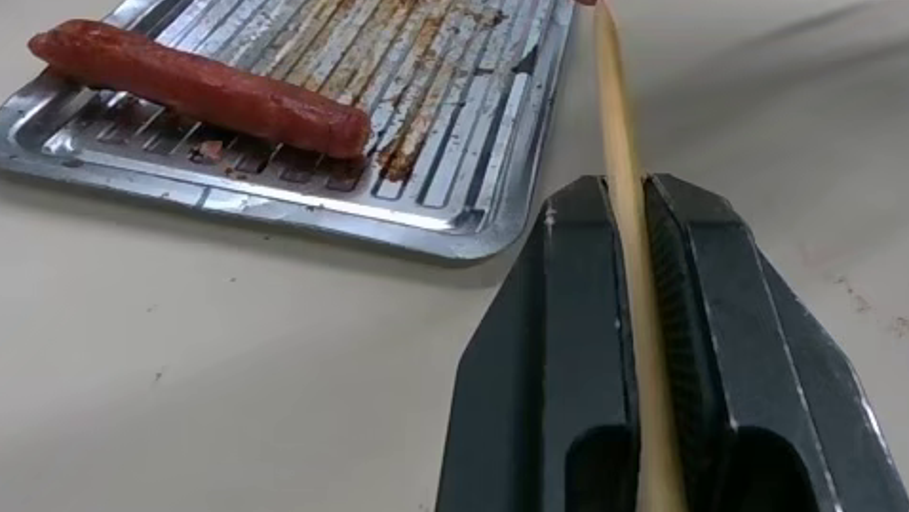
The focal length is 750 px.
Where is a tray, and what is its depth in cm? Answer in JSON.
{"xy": [409, 0], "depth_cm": 28.8}
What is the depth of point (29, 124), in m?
0.19
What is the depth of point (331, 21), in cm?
26.6
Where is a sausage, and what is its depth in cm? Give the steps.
Position in the image: (101, 56)
Endpoints: (37, 35), (367, 139)
Span in pixels = √((367 − 37)² + (139 − 35)²) = 346 px
True span ≈ 9.6 cm
Distance from the camera = focal length × true span / span in pixels = 750 × 9.6 / 346 = 20.8 cm
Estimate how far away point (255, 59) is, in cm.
24.0
